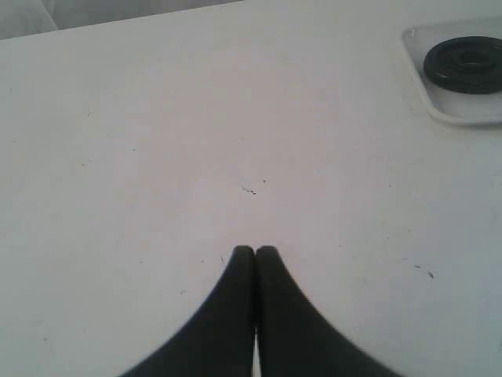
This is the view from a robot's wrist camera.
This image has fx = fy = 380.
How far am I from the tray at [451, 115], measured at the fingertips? 31.5 cm
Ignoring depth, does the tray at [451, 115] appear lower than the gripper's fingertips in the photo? no
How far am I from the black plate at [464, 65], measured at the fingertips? 37.4 cm
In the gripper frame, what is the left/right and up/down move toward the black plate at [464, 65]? 21.5 cm to the right, 3.3 cm up
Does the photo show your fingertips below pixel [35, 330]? no
